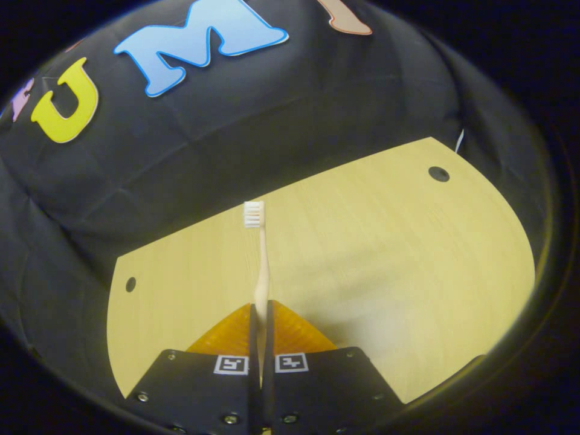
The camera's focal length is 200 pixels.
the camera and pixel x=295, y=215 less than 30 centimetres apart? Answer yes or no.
no
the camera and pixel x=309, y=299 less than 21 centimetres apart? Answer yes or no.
no
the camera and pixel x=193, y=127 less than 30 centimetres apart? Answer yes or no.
no
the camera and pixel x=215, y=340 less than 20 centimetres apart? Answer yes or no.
yes
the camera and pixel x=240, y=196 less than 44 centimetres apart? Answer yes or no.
no
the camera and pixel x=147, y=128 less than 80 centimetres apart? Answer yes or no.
yes
